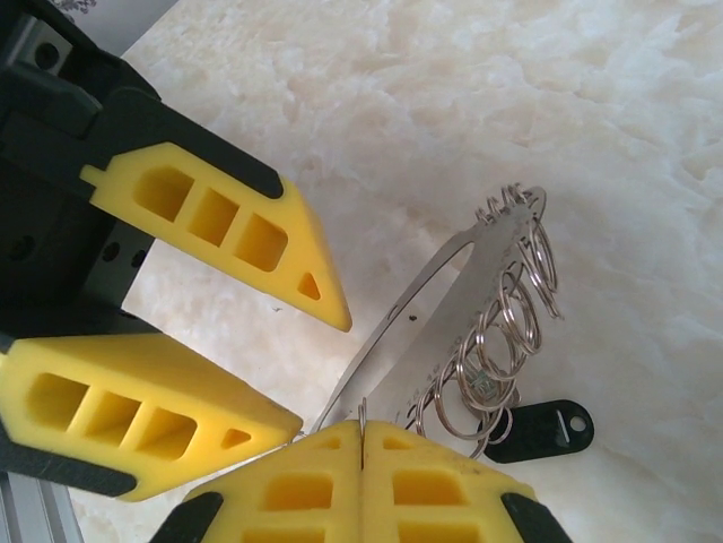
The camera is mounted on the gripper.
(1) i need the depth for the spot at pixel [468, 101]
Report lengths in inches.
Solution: 11.4in.
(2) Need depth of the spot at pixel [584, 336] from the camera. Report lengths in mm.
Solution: 204mm.
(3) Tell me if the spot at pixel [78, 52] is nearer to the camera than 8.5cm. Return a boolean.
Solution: False
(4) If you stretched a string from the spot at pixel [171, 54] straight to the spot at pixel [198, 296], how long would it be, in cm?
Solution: 31.9cm.
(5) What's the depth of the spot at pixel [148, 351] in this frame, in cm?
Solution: 12.0cm.
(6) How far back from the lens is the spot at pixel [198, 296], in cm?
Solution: 30.8cm.
